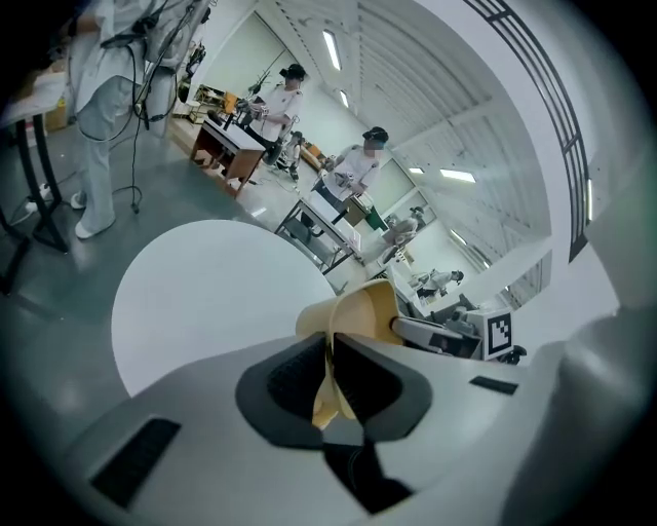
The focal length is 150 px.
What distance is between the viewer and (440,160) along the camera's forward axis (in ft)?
9.07

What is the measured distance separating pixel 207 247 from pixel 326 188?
148.8cm

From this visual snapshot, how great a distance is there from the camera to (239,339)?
0.23 meters

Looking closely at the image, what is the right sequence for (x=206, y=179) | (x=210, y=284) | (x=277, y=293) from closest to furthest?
(x=210, y=284) < (x=277, y=293) < (x=206, y=179)

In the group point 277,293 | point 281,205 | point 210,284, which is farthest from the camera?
point 281,205

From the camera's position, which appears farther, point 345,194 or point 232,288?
point 345,194

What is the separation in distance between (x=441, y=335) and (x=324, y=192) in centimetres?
163.5

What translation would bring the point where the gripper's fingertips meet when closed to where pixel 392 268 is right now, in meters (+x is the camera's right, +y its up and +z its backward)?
(0.786, -0.042, -1.703)

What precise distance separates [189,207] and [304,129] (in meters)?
5.62

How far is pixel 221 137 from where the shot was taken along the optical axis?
99.3 centimetres

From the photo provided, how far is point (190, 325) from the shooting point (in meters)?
0.19

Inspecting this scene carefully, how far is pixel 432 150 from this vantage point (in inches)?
107.57

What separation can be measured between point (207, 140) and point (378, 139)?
1694 mm

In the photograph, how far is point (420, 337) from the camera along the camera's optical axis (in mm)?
182

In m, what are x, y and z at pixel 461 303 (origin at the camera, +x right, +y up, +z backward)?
(1.128, -0.361, -1.049)

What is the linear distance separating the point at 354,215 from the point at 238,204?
2.61 metres

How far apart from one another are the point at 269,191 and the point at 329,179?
4.411 feet

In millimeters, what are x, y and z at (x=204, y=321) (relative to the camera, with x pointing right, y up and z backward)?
(-201, -99, -208)

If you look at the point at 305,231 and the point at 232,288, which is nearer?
the point at 232,288

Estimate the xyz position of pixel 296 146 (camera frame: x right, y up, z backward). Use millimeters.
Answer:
(-633, 2322, -2712)

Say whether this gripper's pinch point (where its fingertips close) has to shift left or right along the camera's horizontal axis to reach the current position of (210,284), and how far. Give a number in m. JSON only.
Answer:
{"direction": "left", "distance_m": 0.222}

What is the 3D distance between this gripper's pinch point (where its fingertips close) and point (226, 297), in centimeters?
24.5

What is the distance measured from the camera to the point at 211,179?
130.0cm

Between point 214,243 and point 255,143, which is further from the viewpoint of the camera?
point 255,143

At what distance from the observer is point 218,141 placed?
1.18 meters

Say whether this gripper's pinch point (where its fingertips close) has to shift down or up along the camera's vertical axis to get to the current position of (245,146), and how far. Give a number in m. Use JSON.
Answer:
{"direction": "up", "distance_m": 1.065}

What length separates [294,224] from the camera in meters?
1.55
